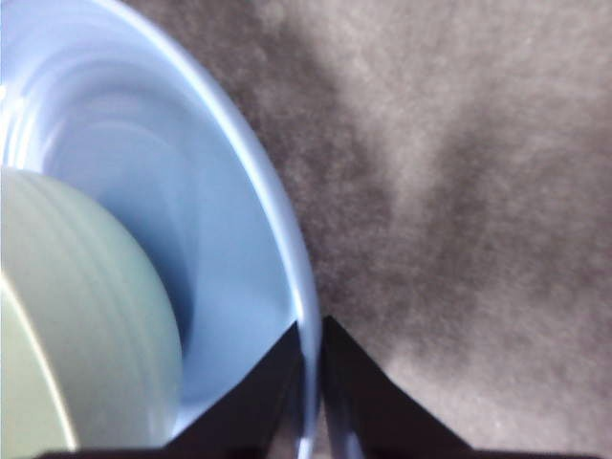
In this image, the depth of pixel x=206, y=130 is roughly 0.130 m.
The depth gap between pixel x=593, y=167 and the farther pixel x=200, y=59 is 0.043 m.
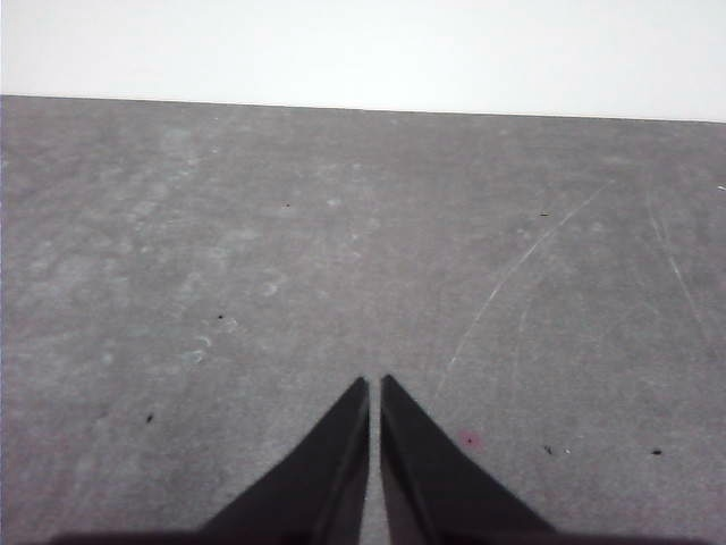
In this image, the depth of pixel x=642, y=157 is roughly 0.576 m.
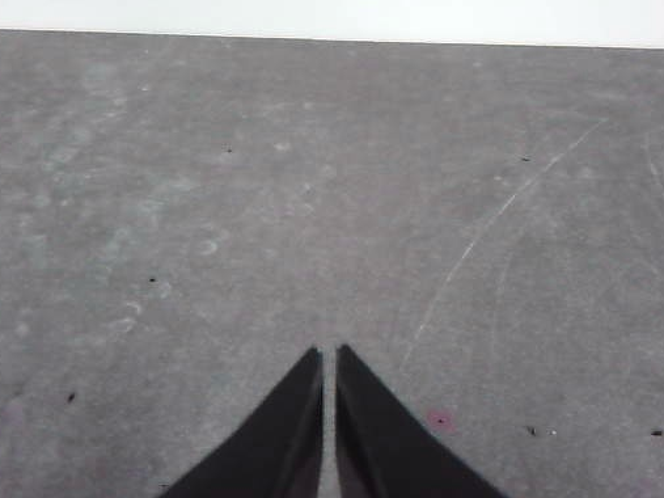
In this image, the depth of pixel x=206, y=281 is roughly 0.323 m.
